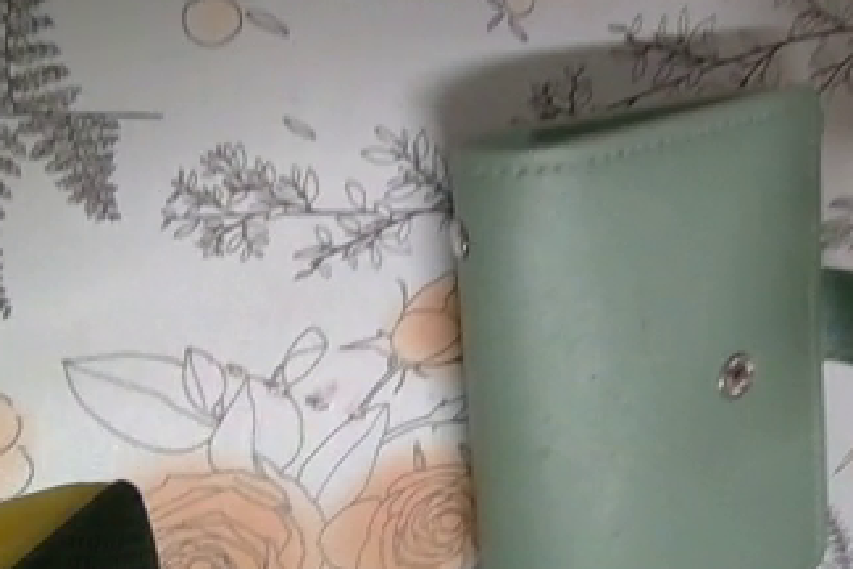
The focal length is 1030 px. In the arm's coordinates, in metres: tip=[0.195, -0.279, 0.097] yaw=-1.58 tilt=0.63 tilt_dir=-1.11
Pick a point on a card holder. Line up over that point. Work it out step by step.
Card holder: at (643, 296)
Going straight down, the gripper lands at: (269, 292)
Gap right in the picture: about 0.058 m
Gap up in the picture: about -0.005 m
Picture right, in the arm's axes = (cos(yaw), sin(yaw)) = (cos(-1.58), sin(-1.58)) = (-0.009, -1.000)
Picture up, in the arm's axes = (-sin(yaw), cos(yaw)) = (1.000, -0.009)
Move = gap right * picture right + gap up * picture up = 0.058 * (-0.009, -1.000) + (-0.005) * (1.000, -0.009) = (-0.006, -0.058) m
New position = tip + move = (0.195, -0.279) + (-0.006, -0.058) = (0.189, -0.337) m
Distance to move = sqrt((-0.006)^2 + (-0.058)^2) = 0.058 m
Already lined up (within 0.02 m)? 0.058 >= 0.02, so no
